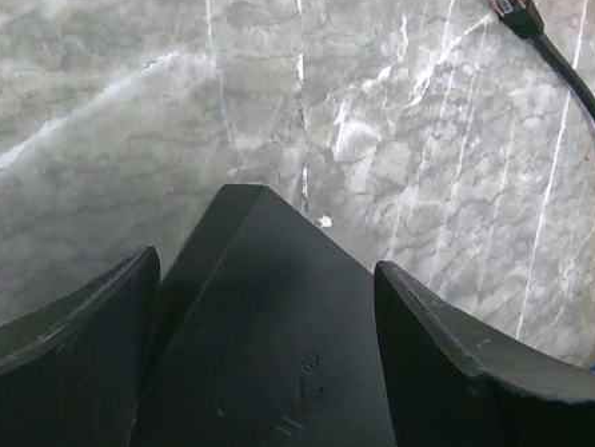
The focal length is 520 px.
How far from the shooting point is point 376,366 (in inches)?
6.99

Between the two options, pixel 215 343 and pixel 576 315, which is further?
pixel 576 315

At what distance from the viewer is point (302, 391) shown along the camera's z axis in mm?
161

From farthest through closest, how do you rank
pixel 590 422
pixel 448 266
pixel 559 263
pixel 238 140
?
pixel 559 263 > pixel 448 266 > pixel 238 140 > pixel 590 422

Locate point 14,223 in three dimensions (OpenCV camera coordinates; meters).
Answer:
(-0.075, 0.000, 0.136)

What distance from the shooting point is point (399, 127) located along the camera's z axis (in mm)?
216

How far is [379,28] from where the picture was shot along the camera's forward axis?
207mm

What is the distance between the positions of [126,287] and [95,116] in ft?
0.18

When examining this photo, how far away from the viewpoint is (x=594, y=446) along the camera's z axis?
0.162ft

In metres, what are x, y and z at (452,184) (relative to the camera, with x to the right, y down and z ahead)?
(0.070, -0.018, 0.236)

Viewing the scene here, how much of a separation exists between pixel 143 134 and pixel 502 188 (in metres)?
0.18

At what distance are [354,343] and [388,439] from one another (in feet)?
0.14

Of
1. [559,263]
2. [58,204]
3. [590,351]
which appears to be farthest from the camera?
[590,351]

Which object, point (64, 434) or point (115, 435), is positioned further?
point (115, 435)

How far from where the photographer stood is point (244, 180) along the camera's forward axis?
17.5 cm

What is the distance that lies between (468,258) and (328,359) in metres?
0.11

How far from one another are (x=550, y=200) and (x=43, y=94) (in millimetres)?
253

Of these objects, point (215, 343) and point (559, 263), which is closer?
point (215, 343)

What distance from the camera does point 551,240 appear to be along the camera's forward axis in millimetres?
286

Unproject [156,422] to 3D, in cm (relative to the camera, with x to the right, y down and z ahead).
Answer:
(-3.7, 5.2, 13.6)

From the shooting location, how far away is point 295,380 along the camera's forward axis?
0.16m

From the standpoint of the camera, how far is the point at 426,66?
22.3 cm

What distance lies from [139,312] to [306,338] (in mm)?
53
